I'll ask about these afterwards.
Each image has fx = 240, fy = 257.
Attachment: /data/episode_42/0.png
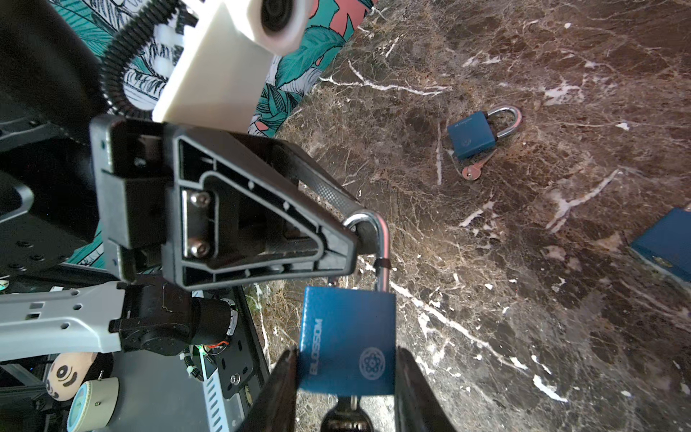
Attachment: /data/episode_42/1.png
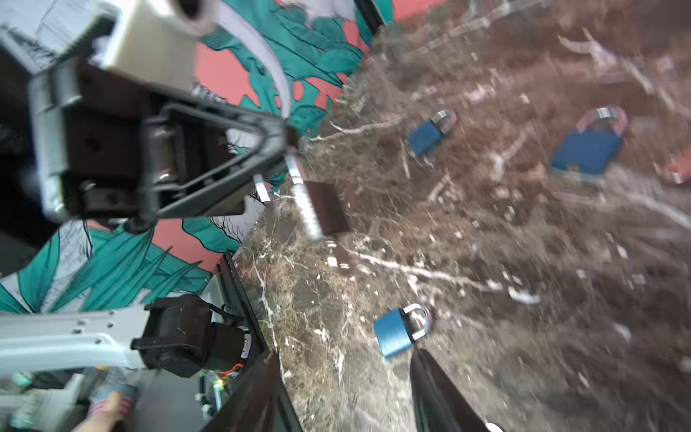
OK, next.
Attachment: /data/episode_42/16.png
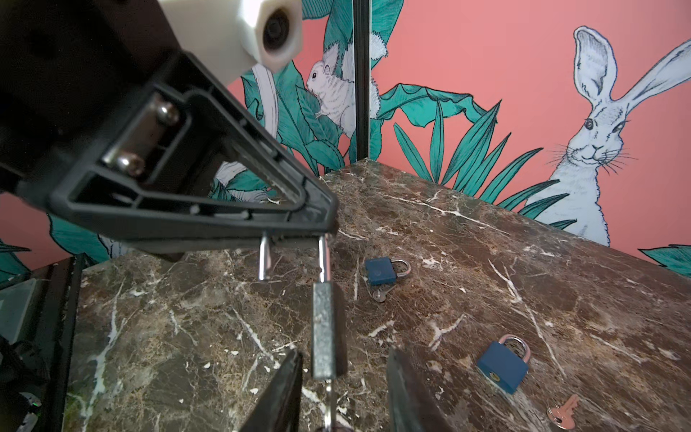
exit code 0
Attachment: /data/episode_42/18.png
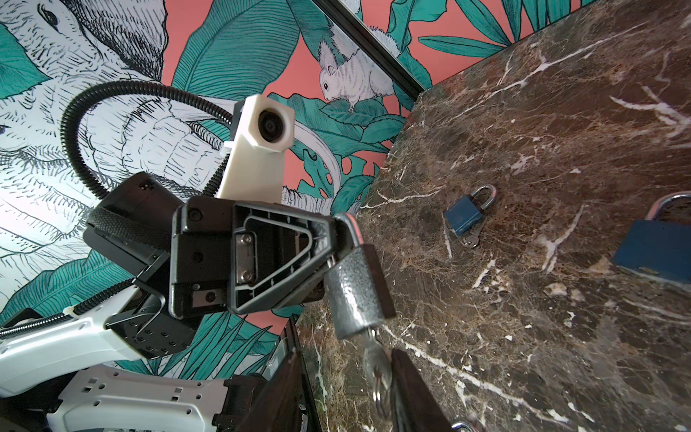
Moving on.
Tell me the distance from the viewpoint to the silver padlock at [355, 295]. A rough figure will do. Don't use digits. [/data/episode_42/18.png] Ninety-two millimetres.
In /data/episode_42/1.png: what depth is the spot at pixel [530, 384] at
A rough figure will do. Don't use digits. One hundred eighty millimetres.
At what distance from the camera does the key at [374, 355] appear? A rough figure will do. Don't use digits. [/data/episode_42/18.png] Eighty-seven millimetres.
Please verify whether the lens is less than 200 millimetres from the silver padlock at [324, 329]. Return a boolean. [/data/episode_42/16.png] True
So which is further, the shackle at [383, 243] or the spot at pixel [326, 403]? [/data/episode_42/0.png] The spot at pixel [326, 403].
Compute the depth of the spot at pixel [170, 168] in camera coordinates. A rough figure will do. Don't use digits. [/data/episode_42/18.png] Five hundred sixty-five millimetres.
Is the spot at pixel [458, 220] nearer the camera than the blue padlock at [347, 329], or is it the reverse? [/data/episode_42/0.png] The blue padlock at [347, 329].
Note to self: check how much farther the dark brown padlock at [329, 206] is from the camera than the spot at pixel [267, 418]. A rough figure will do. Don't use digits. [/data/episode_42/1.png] Forty-three millimetres.
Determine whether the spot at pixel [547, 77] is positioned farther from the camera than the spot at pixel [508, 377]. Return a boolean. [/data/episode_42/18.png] True
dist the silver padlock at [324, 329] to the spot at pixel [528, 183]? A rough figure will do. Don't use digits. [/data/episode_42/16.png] Five hundred eighty-one millimetres.
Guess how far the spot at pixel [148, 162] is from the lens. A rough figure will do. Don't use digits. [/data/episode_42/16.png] Eighty-three millimetres.
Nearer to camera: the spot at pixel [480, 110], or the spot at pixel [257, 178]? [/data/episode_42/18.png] The spot at pixel [257, 178].
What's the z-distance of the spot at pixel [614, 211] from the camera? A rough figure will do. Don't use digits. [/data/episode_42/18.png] Two hundred twelve millimetres.
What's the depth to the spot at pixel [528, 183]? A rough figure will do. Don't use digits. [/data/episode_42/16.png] Four hundred ninety-eight millimetres.
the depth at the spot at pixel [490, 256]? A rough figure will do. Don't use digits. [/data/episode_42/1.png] Two hundred thirty-seven millimetres.
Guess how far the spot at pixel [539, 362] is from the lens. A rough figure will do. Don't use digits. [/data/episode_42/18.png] Two hundred seven millimetres.
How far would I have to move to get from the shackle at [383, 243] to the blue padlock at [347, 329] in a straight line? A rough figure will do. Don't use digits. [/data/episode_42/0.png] Thirty-six millimetres.
